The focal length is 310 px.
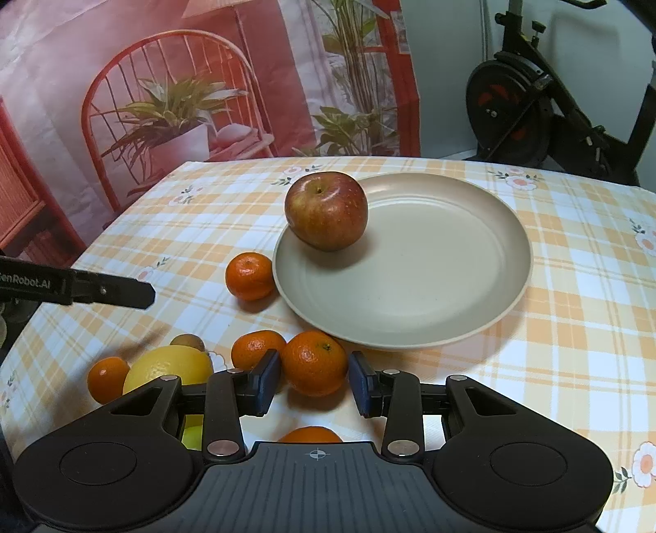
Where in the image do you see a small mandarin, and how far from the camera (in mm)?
(108,379), 185 mm

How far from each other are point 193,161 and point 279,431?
0.65 meters

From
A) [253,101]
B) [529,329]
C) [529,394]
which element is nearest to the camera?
[529,394]

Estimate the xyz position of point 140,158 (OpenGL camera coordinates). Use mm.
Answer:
(-387, 286, -558)

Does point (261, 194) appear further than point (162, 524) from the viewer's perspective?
Yes

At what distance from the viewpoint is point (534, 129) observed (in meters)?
0.80

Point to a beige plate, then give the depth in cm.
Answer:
[431,267], 21.8 cm

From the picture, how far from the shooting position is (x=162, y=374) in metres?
0.15

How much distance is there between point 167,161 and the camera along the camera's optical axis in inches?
23.38

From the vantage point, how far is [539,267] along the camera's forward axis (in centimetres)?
19.3

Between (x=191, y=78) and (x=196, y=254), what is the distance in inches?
18.84

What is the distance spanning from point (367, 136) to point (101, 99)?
709 mm

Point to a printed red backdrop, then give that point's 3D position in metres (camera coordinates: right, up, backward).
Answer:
(164,103), at (-0.324, 0.396, -0.514)

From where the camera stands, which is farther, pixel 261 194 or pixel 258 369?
pixel 261 194

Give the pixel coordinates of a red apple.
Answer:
(326, 211)

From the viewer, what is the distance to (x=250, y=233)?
31.6 cm

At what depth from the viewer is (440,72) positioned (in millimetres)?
1021

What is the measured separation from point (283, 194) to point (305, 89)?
19.14 inches

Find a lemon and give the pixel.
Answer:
(168, 367)

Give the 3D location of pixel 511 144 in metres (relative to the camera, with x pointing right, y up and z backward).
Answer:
(0.802, 0.578, -0.957)

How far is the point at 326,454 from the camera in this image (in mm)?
57

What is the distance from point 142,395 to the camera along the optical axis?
0.07m

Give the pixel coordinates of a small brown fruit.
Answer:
(187, 340)
